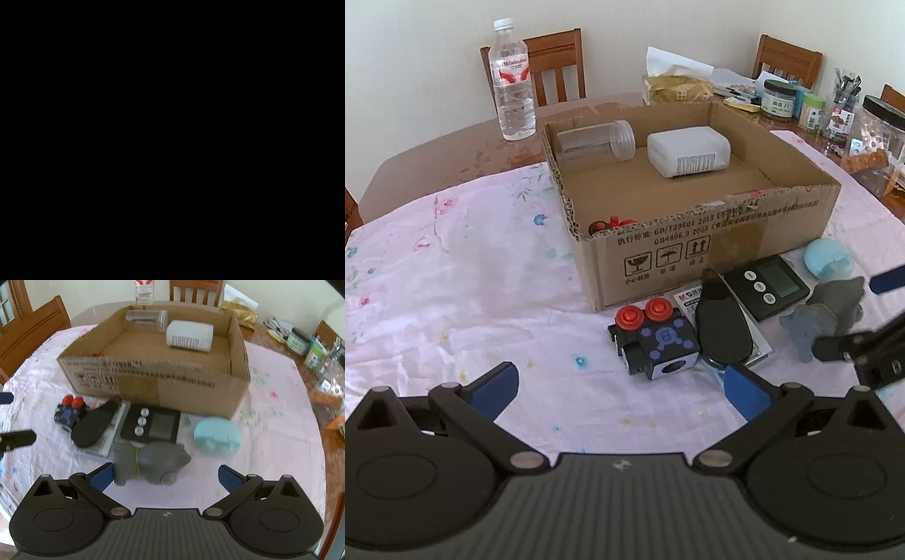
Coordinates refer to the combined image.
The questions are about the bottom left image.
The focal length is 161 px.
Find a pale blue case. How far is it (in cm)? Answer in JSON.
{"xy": [216, 440], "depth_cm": 17.4}
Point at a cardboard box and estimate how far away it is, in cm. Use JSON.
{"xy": [163, 383], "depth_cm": 17.4}
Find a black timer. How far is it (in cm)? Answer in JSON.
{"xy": [153, 426], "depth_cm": 19.8}
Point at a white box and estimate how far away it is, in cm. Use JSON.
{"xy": [189, 335], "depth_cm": 24.7}
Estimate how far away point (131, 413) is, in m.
0.207
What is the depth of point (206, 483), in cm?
17.0
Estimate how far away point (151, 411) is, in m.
0.208
